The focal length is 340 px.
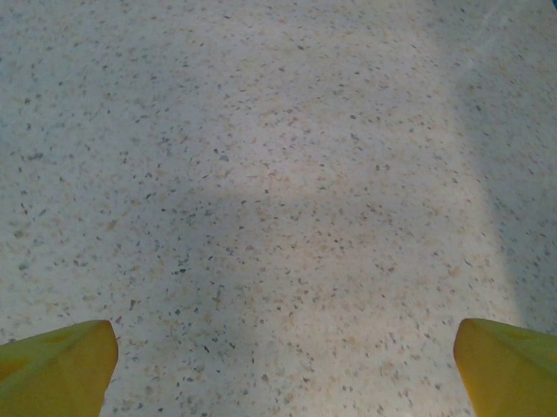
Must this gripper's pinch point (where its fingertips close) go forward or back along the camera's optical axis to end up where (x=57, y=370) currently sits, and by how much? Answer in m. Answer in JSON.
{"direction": "back", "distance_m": 0.022}

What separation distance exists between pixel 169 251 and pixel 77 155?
0.08 metres

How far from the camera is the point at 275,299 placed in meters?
0.17

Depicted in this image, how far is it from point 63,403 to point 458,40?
0.33m

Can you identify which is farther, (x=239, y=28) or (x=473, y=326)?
(x=239, y=28)

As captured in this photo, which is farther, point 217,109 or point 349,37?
point 349,37

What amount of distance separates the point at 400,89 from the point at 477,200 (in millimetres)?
94

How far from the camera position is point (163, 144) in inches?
7.81

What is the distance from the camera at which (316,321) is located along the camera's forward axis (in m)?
0.17

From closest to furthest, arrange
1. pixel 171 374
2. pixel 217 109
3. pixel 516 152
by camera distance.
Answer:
1. pixel 171 374
2. pixel 217 109
3. pixel 516 152

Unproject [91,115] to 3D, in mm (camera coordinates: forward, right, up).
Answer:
(199, -110, 57)

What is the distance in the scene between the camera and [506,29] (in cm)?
29.1

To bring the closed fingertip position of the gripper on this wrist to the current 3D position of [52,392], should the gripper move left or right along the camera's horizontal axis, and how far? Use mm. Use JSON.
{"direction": "left", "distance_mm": 49}

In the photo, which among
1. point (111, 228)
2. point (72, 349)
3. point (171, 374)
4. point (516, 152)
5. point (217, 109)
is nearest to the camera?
point (72, 349)

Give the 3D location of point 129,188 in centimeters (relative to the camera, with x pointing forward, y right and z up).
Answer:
(18.5, -8.2, 1.3)

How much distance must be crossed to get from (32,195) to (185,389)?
0.13 metres

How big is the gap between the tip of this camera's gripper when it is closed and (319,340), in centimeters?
8.4

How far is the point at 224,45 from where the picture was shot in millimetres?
235

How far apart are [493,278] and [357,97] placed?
0.14 m

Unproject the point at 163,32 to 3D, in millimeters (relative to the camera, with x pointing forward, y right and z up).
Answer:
(231, -80, 123)

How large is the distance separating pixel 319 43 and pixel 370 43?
0.135 ft

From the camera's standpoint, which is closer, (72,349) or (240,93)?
(72,349)

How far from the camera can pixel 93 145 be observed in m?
0.19

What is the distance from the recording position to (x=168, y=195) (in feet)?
0.61

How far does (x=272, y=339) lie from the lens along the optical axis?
166 mm

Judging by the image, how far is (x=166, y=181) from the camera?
190mm

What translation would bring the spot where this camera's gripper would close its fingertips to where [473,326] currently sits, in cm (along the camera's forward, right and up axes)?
(-0.8, 4.8, 0.6)
